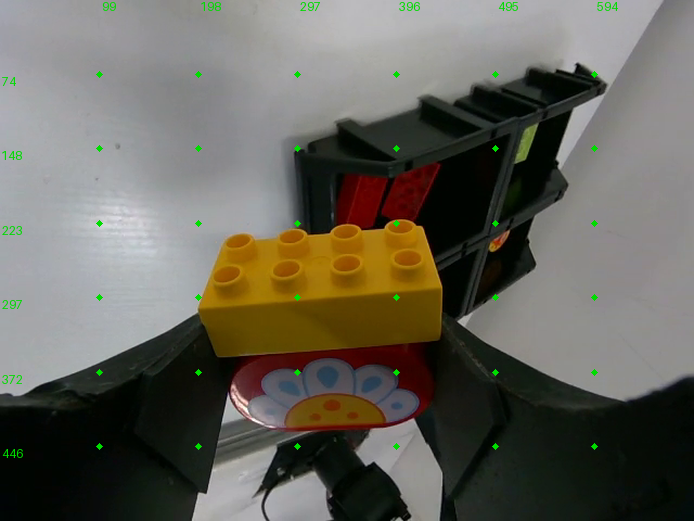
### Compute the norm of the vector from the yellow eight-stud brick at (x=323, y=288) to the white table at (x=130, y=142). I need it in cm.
19.1

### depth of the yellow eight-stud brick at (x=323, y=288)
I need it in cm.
11.4

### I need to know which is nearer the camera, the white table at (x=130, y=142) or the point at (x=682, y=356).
white table at (x=130, y=142)

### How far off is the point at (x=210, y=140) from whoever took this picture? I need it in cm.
27.3

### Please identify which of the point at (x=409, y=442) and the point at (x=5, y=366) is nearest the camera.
point at (x=5, y=366)

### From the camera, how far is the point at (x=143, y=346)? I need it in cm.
9.9

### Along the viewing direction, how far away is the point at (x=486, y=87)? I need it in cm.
40.0

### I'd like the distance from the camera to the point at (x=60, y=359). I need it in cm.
29.2

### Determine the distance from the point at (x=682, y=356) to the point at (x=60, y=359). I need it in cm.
71.2

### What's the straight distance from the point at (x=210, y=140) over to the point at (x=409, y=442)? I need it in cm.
78.9

